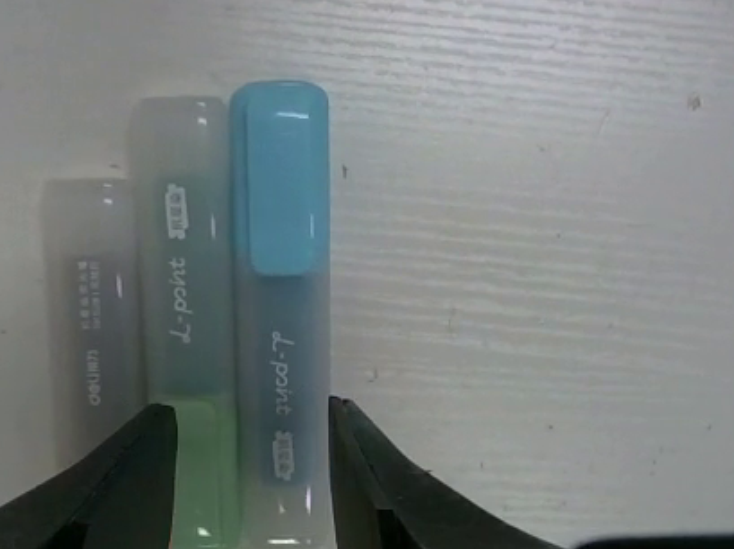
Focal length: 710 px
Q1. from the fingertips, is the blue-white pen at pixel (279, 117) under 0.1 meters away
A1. yes

